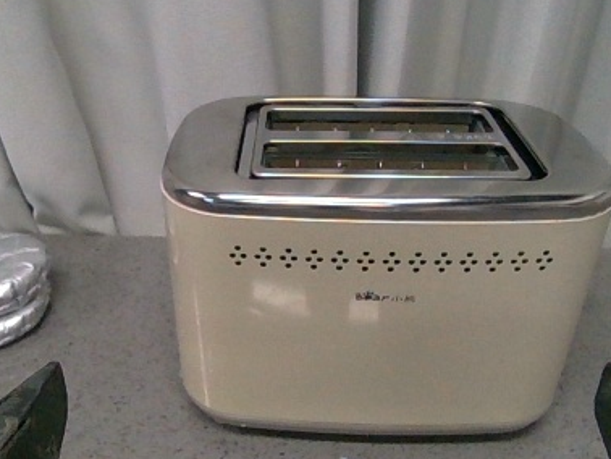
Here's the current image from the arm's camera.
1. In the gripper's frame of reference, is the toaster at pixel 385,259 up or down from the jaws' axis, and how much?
Move 0.110m down.
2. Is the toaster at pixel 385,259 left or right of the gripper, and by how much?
Just about 0.054m right.
